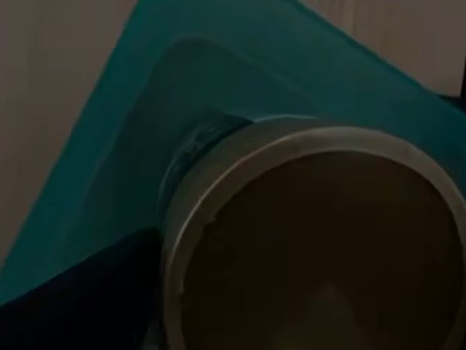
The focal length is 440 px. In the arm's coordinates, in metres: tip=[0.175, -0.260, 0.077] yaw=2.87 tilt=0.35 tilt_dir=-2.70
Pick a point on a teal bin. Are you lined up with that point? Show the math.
Teal bin: pixel (226, 51)
Spot straight below the gripper: (289, 244)
Gap right in the picture ≈ 0.002 m
Gap up in the picture ≈ 0.058 m
Picture right, in the arm's axes = (cos(yaw), sin(yaw)) = (cos(2.87), sin(2.87)) = (-0.963, 0.268)
Picture up, in the arm's axes = (-sin(yaw), cos(yaw)) = (-0.268, -0.963)
Move = gap right · picture right + gap up · picture up = 0.002 · (-0.963, 0.268) + 0.058 · (-0.268, -0.963) = (-0.017, -0.055) m
New position = tip + move = (0.175, -0.260) + (-0.017, -0.055) = (0.158, -0.315) m
Length of the move = √((-0.017)² + (-0.055)²) = 0.058 m
Lined up (within 0.02 m)? 0.058 ≥ 0.02, so no
